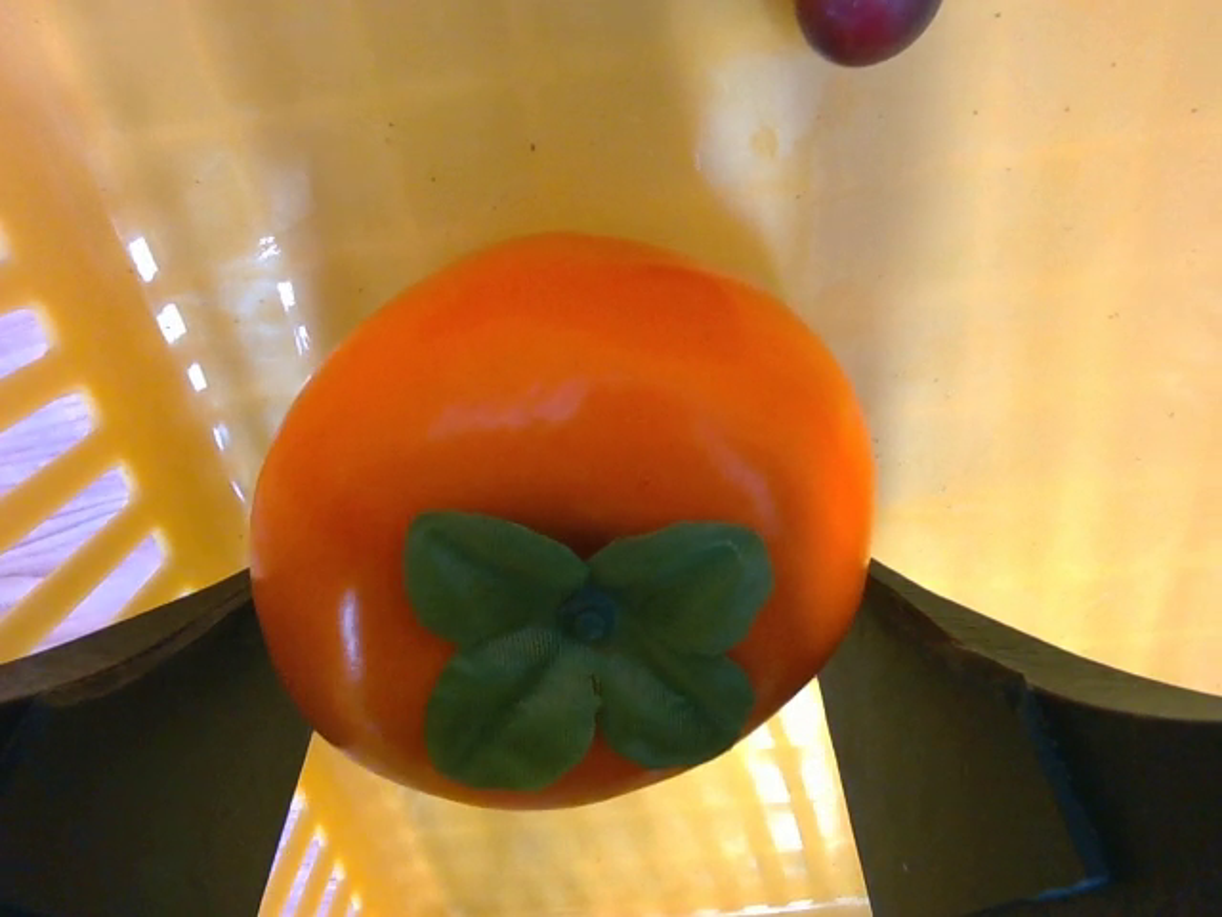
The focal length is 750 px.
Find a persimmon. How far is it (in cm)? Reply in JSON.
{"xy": [562, 507], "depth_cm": 8.7}
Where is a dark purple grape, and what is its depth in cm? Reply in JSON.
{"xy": [854, 33], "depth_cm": 8.9}
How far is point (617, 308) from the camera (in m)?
0.088
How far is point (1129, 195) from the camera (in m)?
0.120
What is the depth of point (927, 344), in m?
0.133
